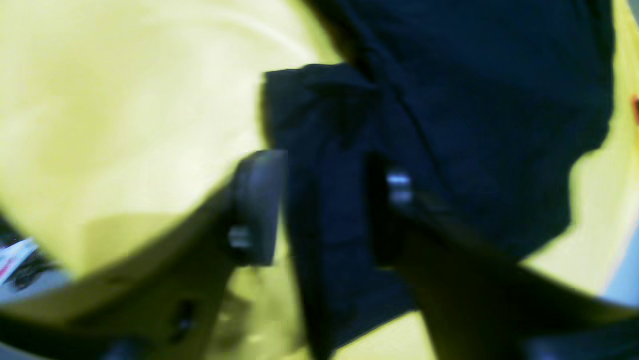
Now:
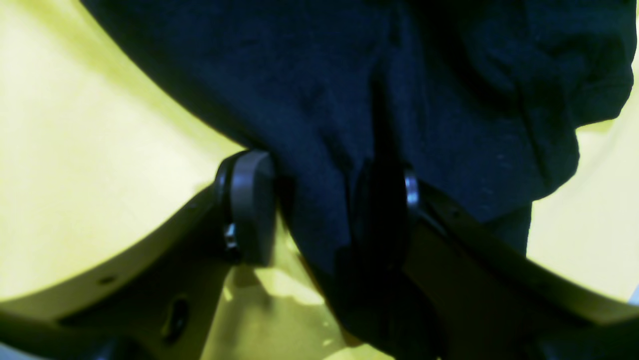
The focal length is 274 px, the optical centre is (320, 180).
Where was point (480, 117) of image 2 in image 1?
[485, 226]
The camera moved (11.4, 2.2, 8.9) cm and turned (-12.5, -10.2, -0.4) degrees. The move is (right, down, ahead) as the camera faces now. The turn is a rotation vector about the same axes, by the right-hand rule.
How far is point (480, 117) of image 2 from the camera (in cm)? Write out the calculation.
Same point in image 1: (485, 226)
Lens distortion: small
With the camera's turn undone = (485, 226) rotated by (12.5, 10.2, 0.4) degrees = (557, 169)
Shift in x = 557 − 480 = 77 px
Pixels from centre = 557 − 320 = 237 px
Depth = (focal length × move right − pixels from centre × move ahead) ÷ shift = (274 × 11.4 − 237 × 8.9) ÷ 77 = (3123.6 − 2109.3) ÷ 77 = 1014.3 ÷ 77 = 13.2 cm
